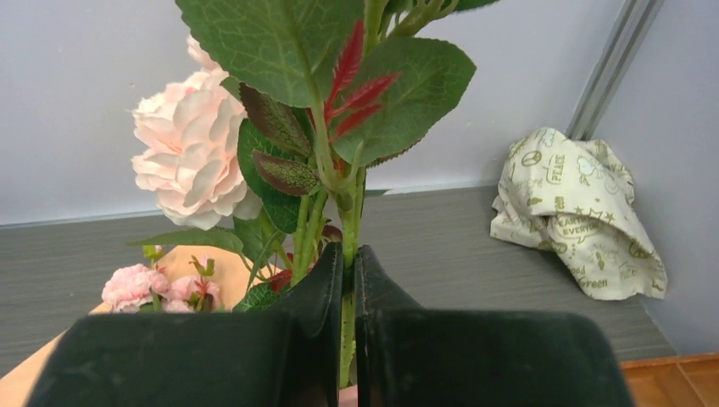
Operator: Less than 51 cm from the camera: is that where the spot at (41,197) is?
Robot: No.
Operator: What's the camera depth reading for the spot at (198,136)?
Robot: Its depth is about 14.4 cm.
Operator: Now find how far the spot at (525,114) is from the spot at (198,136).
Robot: Roughly 60.1 cm.
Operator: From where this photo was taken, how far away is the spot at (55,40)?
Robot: About 47.1 cm from the camera.
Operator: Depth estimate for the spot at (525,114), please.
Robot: 61.6 cm, roughly.
